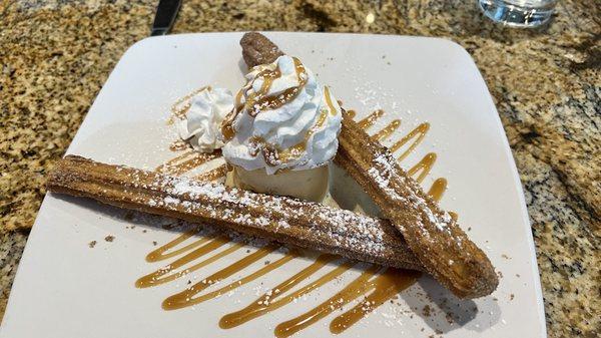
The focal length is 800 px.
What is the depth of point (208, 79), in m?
0.44
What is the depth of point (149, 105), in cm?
42.5
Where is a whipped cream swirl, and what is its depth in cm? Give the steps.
Position in the image: (281, 119)
Edges: (225, 158), (329, 88)
Apparent span = √((329 - 225)² + (158 - 88)²) = 125 px
True span ≈ 5.6 cm
Depth = focal length × true span / apparent span = 800 × 5.6 / 125 = 35.8 cm
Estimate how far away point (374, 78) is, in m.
0.44
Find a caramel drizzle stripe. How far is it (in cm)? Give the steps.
Position in the image: (284, 287)
Edges: (220, 327), (350, 261)
Apparent span = √((350 - 220)² + (327 - 261)²) = 146 px
True span ≈ 6.3 cm
Depth = focal length × true span / apparent span = 800 × 6.3 / 146 = 34.5 cm
